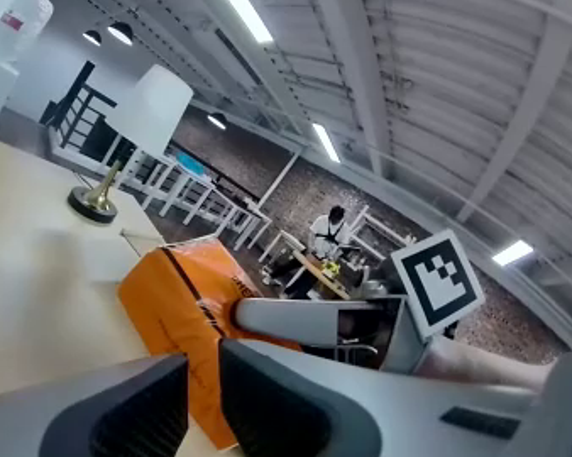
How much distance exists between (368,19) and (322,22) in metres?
0.575

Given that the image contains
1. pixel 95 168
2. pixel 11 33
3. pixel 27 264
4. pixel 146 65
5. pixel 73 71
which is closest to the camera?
pixel 27 264

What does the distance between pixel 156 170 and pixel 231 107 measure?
7.906 feet

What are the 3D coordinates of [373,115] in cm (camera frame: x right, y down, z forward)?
(115.5, -139.3, 318.0)

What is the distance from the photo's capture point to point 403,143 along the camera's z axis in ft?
12.926

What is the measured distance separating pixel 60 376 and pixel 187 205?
4.120 metres

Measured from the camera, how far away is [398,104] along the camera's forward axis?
3.120m

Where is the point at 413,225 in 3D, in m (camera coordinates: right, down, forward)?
(2.332, -0.033, 4.724)

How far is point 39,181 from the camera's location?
1.324 ft

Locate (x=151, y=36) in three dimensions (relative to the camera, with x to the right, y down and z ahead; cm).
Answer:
(-234.0, -375.3, 370.1)

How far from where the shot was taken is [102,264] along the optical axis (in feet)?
1.251

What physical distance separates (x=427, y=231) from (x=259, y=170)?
3296 millimetres

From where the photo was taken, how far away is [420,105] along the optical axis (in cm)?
290.0

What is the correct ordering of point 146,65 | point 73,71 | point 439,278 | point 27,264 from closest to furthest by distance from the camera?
point 439,278, point 27,264, point 73,71, point 146,65

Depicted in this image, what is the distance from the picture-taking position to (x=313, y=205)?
16.458 feet

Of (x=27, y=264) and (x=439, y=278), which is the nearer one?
(x=439, y=278)

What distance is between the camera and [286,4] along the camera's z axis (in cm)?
233.7

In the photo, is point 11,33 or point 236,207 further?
point 236,207

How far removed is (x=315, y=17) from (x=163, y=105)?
2843 mm

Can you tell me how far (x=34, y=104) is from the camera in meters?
2.867

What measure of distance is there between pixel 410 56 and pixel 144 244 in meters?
2.940

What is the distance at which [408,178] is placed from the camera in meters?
4.780
